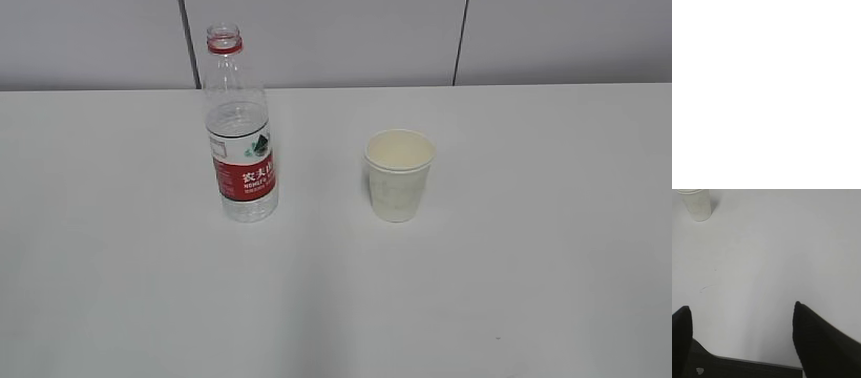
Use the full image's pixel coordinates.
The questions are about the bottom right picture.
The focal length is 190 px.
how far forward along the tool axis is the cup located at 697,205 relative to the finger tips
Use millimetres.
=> 378 mm.
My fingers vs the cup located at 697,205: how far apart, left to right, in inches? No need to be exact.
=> Left 4 in.
